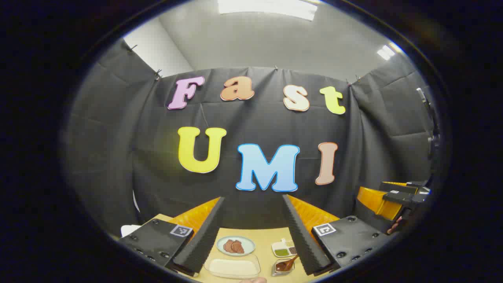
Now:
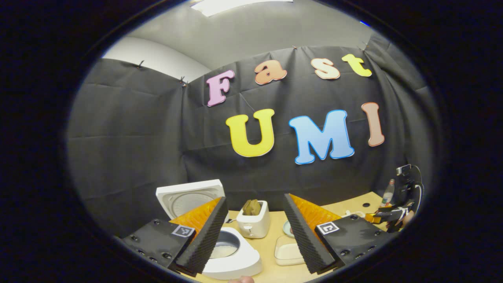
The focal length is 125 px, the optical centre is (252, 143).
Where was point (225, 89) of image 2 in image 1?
[189, 96]
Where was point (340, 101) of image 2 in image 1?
[298, 136]
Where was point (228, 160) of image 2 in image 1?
[172, 168]
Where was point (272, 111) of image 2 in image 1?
[224, 132]
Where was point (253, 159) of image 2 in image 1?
[196, 174]
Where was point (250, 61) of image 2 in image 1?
[225, 72]
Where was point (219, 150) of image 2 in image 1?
[165, 157]
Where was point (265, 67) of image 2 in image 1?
[235, 82]
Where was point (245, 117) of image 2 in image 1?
[197, 130]
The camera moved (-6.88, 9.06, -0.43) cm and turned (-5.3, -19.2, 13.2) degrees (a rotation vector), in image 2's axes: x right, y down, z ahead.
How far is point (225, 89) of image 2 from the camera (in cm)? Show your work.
In image 1: (189, 96)
Lens distortion: too large to triangulate
Depth by eye ≈ 93.5 cm
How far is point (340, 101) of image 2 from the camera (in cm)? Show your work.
In image 1: (298, 136)
Lens distortion: too large to triangulate
Depth by eye ≈ 58.7 cm
